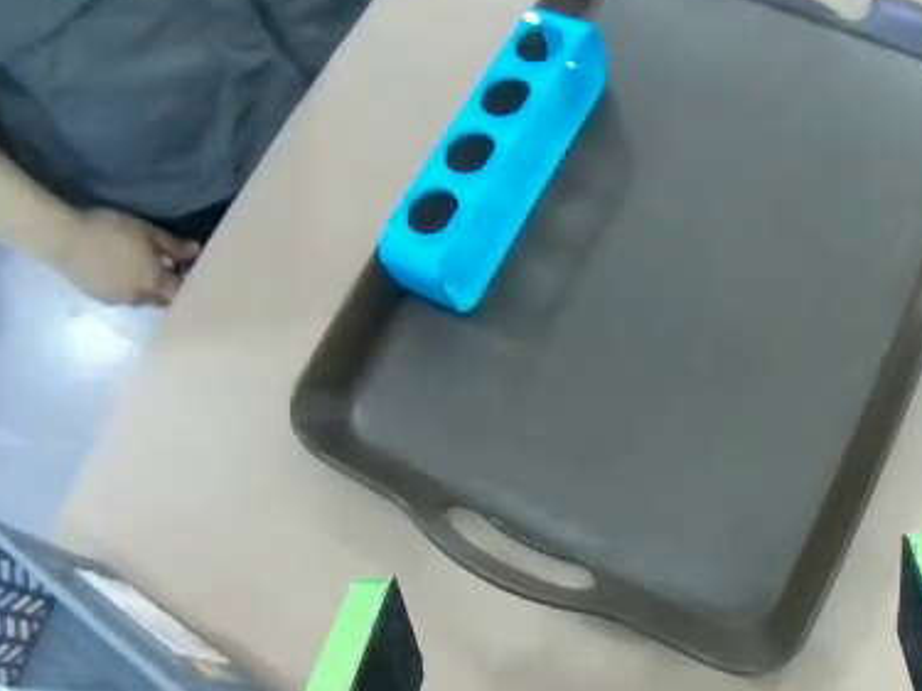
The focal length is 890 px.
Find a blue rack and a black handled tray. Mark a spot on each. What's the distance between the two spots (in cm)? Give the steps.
Blue rack: at (453, 229), depth: about 44.1 cm
Black handled tray: at (667, 402), depth: about 45.4 cm
Difference in the image plane: about 13.8 cm
Depth difference = 45.4 - 44.1 = 1.3 cm
Total distance = sqrt(difference in the image plane^2 + depth difference^2) = sqrt(13.8^2 + 1.3^2) = 13.9 cm
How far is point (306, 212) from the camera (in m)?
0.534
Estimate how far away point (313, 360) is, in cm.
45.9
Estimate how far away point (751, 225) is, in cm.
48.1
